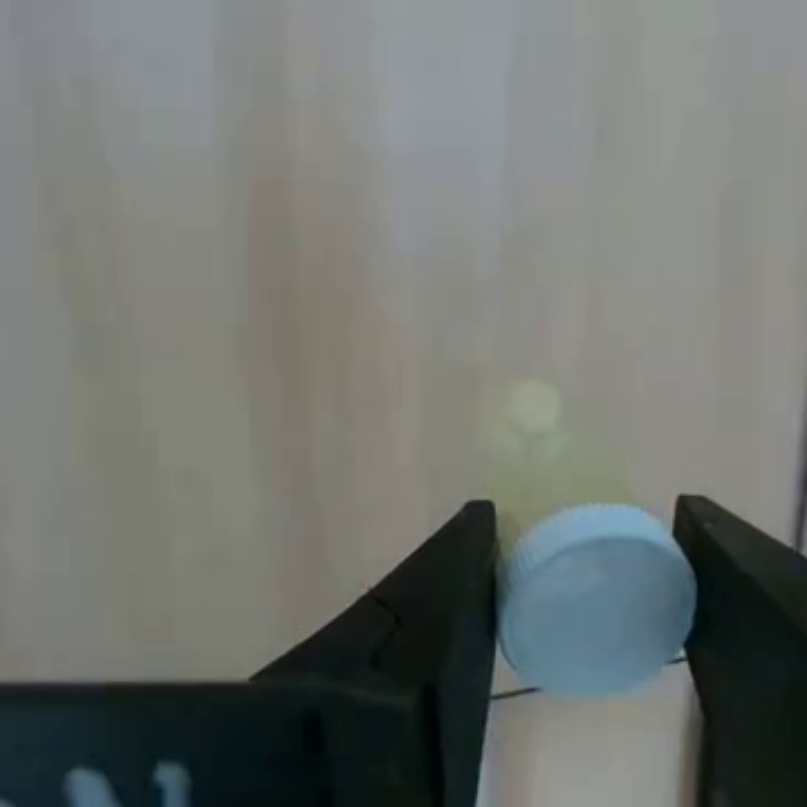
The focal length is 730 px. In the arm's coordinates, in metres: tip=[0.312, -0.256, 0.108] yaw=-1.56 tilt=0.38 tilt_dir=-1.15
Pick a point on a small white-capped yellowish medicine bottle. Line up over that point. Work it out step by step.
Small white-capped yellowish medicine bottle: pixel (595, 595)
Spot straight below the gripper: (580, 531)
Gap right in the image ≈ -0.006 m, ignoring height (the point only appears right of the landing spot because of the viewpoint)
Gap up in the image ≈ -0.001 m
Image right, in the arm's axes = (cos(yaw), sin(yaw)) = (cos(-1.56), sin(-1.56)) = (0.011, -1.000)
Image up, in the arm's axes = (-sin(yaw), cos(yaw)) = (1.000, 0.011)
Move = gap right * image right + gap up * image up = -0.006 * (0.011, -1.000) + (-0.001) * (1.000, 0.011) = (-0.001, 0.006) m
Goal = tip + move = (0.312, -0.256) + (-0.001, 0.006) = (0.311, -0.250) m
Length of the move = sqrt((-0.001)^2 + 0.006^2) = 0.006 m
Already lined up (within 0.02 m)? 0.006 < 0.02, so yes
